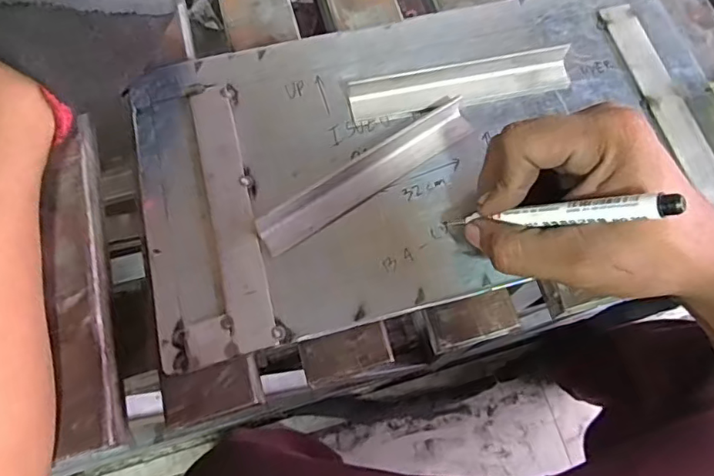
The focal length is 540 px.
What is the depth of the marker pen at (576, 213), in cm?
27.4
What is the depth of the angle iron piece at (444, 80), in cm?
35.8
